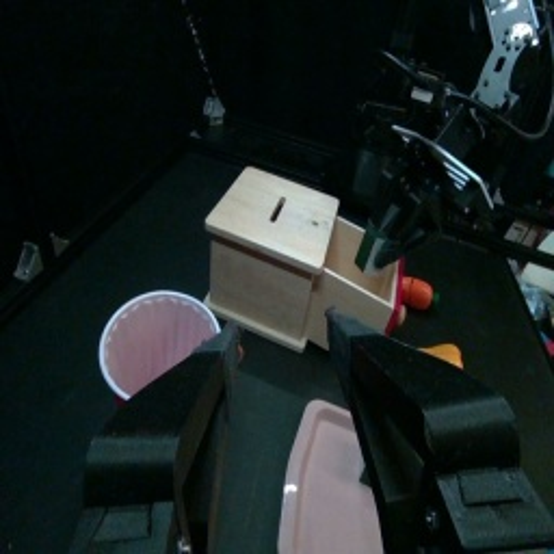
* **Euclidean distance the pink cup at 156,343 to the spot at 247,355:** 14.5 cm
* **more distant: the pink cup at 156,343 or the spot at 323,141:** the spot at 323,141
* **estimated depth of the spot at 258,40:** 82.4 cm
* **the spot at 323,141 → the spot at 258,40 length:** 24.5 cm
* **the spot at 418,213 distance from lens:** 34.2 cm
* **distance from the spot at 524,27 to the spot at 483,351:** 33.6 cm
